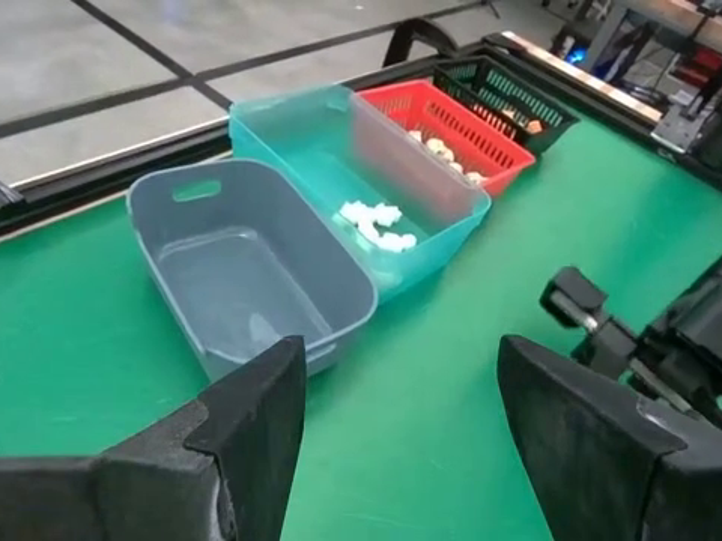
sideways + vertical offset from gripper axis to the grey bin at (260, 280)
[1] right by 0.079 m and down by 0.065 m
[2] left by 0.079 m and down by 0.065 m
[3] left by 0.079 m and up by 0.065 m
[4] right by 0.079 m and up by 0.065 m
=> 2
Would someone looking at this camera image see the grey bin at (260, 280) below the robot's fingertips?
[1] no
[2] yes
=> 1
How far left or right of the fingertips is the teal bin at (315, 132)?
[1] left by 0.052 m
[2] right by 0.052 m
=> 1
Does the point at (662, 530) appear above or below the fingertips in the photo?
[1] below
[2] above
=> 1
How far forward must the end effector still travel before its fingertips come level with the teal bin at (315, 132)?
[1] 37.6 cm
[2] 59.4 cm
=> 1
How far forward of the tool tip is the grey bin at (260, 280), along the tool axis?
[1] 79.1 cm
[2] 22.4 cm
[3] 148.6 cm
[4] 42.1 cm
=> 2
